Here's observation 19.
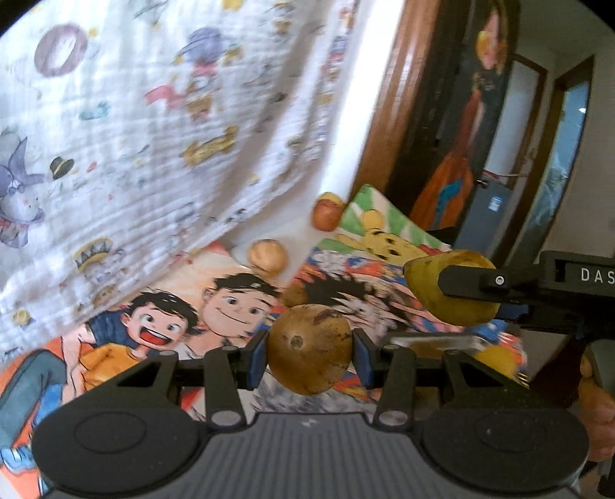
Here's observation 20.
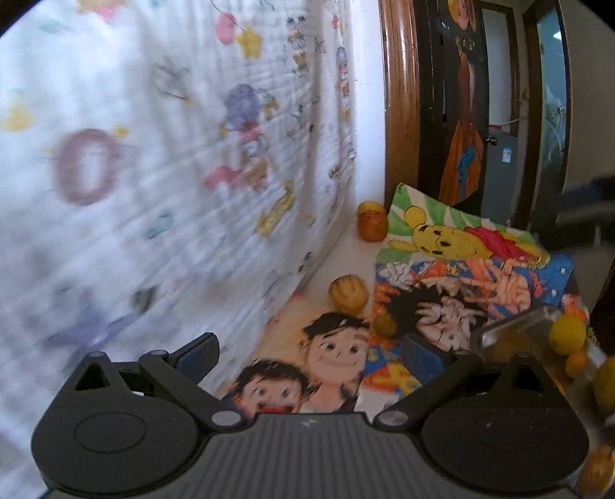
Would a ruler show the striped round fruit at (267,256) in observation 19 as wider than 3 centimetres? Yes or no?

Yes

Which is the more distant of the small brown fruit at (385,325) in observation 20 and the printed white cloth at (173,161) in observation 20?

The small brown fruit

